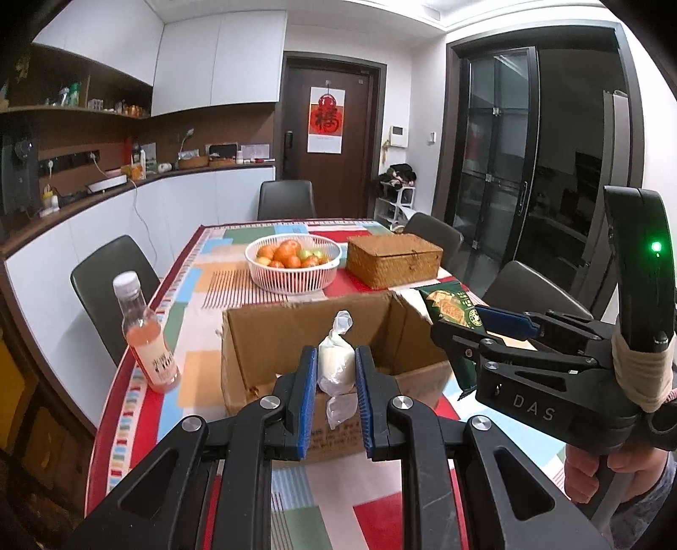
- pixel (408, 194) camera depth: 2.18 m.
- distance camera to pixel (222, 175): 1.68 m.
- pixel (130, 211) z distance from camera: 1.08 m.
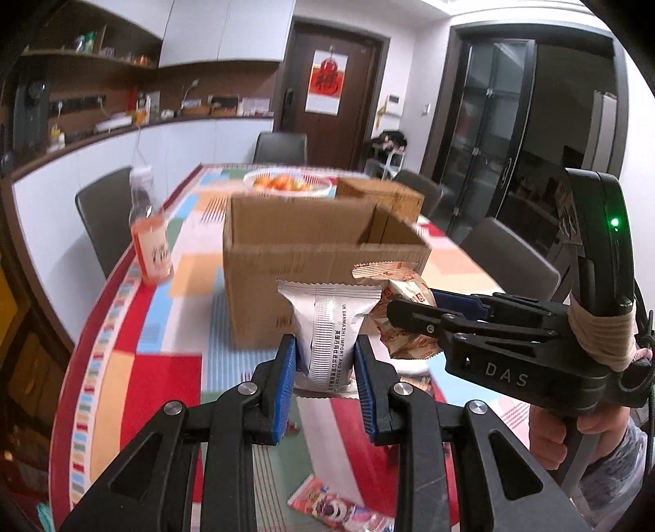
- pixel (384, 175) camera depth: 2.15 m.
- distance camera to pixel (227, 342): 0.31 m.
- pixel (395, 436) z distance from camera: 0.07 m.
